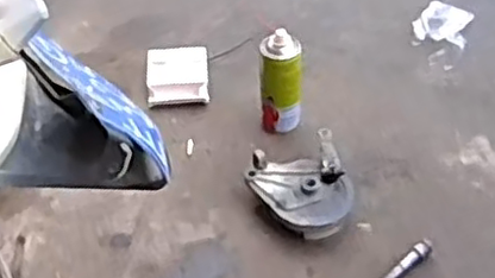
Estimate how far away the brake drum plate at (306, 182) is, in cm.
116.0
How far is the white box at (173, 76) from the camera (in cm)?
141.5
